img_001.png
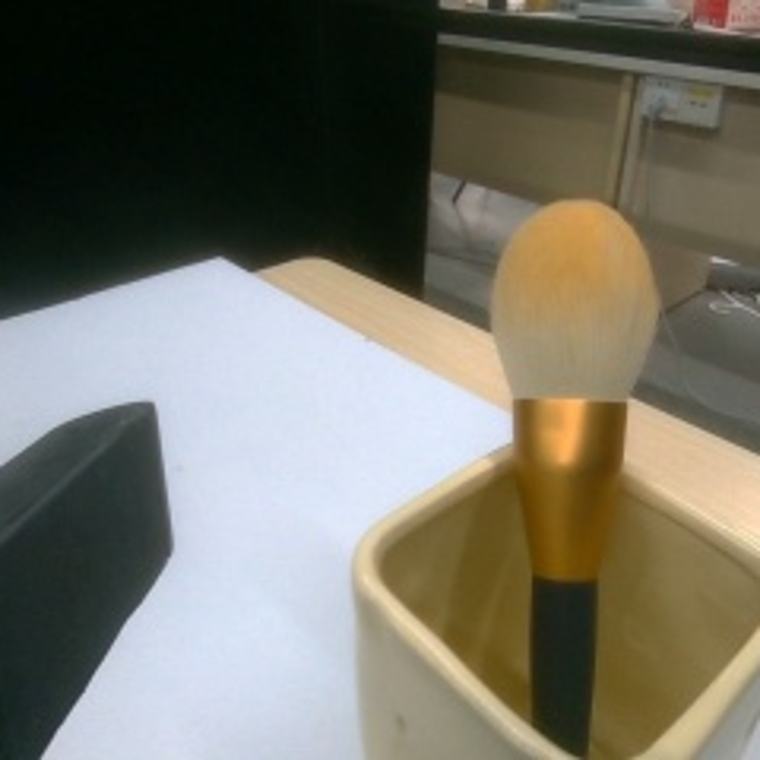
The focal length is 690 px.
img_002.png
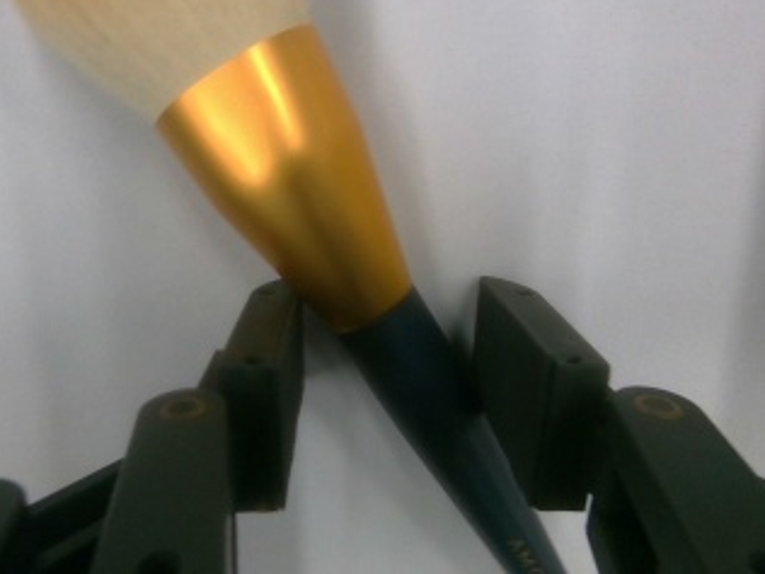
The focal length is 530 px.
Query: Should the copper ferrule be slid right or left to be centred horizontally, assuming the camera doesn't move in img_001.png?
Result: left
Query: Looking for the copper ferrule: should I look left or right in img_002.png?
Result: left
